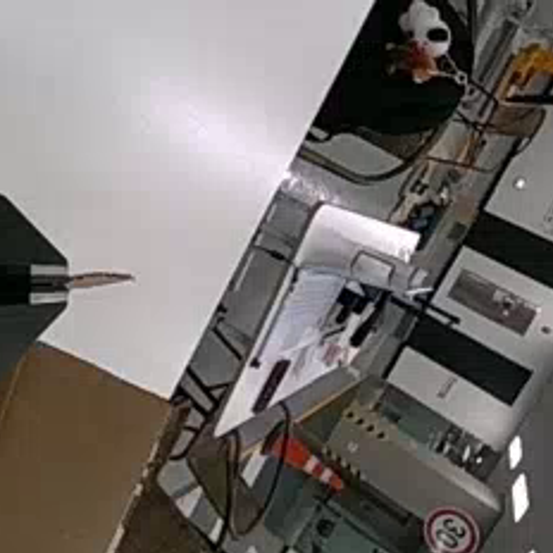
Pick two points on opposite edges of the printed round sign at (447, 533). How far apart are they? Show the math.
True size ≈ 43.8 cm
Edges: (425, 533), (477, 533)
Size in the image = 477 − 425 = 52 px
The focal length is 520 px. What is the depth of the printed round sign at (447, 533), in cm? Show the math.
Depth = focal length × true size / size in the image = 520 × 43.8 / 52 = 438.0 cm
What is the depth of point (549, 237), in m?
8.86
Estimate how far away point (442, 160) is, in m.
4.47
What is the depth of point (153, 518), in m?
1.74
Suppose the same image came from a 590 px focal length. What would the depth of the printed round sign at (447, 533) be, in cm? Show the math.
Depth = focal length × true size / size in the image = 590 × 43.8 / 52 = 497.0 cm
